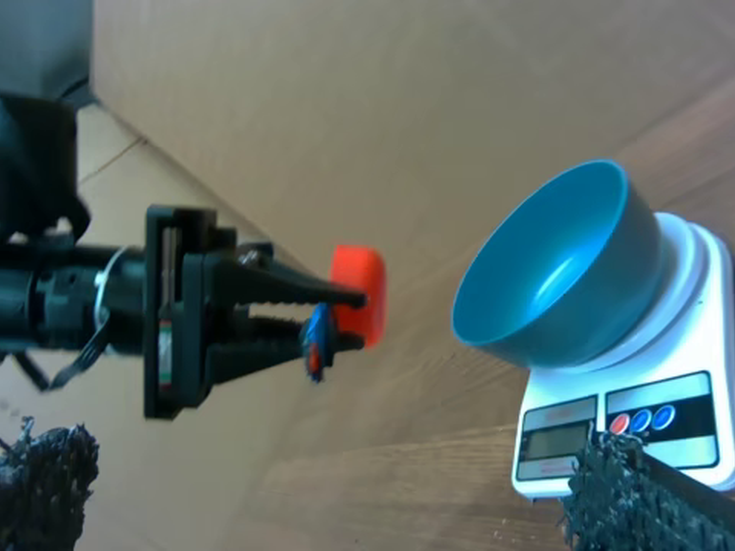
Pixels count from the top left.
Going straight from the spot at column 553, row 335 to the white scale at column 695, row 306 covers 9.0 centimeters.
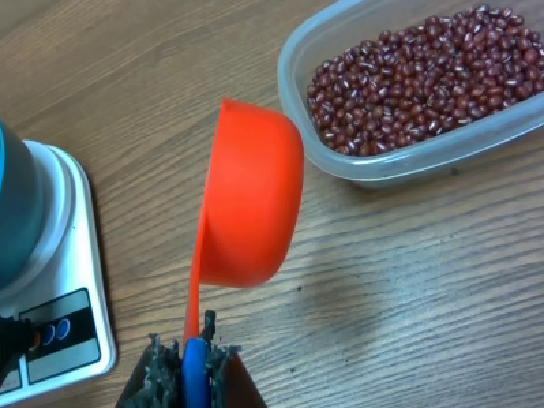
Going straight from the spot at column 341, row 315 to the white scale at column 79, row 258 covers 19.8 centimeters.
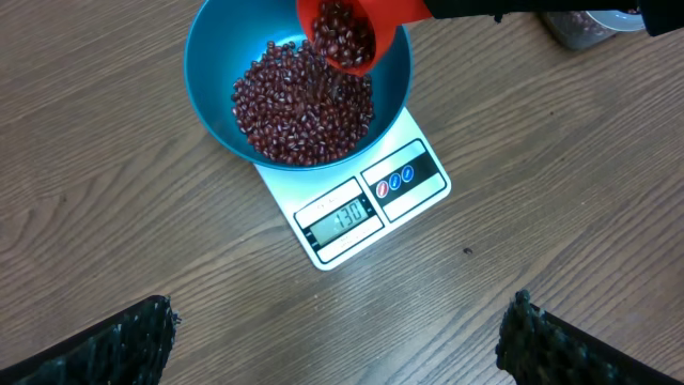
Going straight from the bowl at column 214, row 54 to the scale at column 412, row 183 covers 20.4 centimeters.
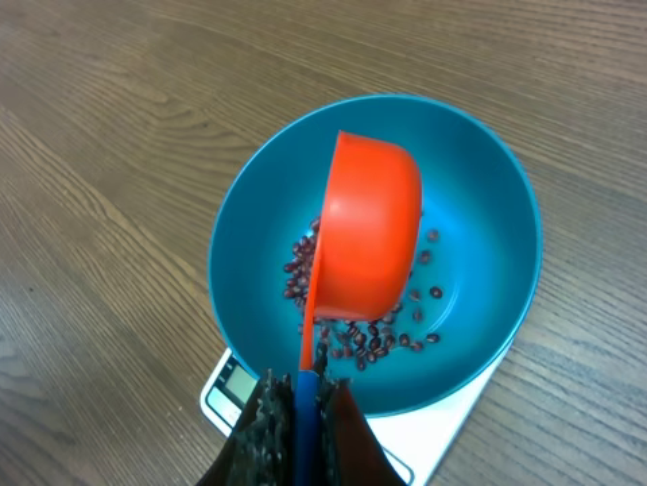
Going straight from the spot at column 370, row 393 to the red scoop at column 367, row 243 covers 12.5 centimeters.
